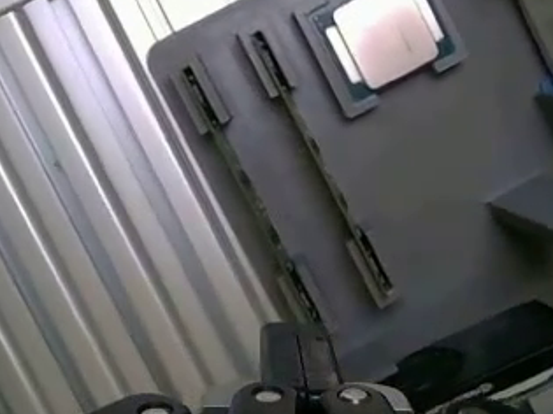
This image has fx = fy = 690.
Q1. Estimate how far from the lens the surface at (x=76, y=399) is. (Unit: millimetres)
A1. 355

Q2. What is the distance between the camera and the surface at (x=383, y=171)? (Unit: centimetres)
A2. 34.1

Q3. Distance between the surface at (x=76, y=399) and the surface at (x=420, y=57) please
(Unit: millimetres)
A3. 241

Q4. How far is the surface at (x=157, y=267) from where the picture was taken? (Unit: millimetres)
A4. 350

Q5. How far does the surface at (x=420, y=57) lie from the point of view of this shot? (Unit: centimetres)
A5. 32.2

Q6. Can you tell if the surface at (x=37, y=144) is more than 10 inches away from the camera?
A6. yes

